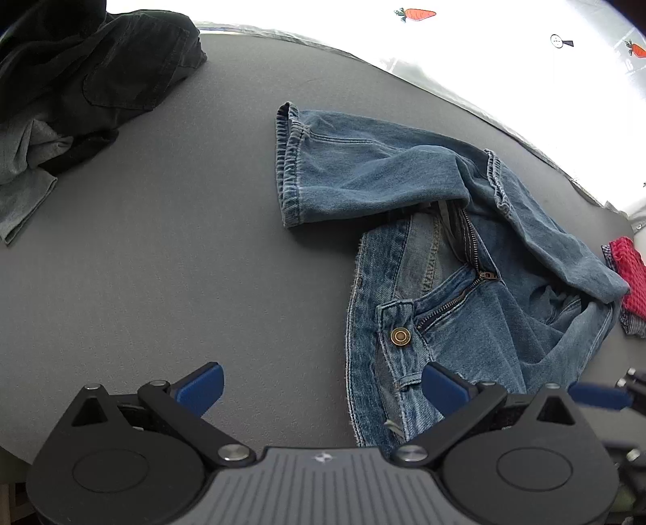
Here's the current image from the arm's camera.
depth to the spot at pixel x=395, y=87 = 447mm.
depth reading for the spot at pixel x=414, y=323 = 242mm.
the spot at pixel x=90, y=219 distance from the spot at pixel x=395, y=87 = 522mm.
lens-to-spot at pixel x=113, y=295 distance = 206mm.
